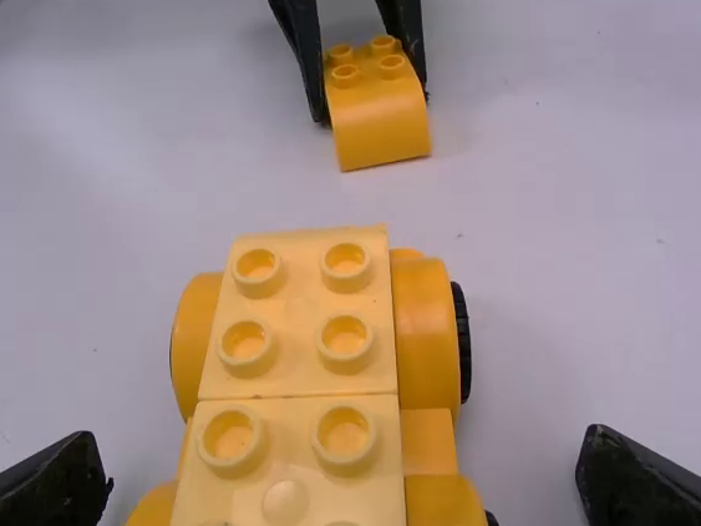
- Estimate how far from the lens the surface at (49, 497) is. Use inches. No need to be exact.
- Roughly 3 in.
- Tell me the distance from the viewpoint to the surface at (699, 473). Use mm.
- The camera is 97 mm from the surface at (699, 473).
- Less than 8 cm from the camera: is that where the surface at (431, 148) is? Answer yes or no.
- no
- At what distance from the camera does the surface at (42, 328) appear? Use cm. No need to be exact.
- I'd estimate 14 cm.
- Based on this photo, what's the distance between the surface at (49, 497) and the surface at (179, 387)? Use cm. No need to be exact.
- Just about 3 cm.
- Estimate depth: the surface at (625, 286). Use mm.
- 128 mm, roughly.
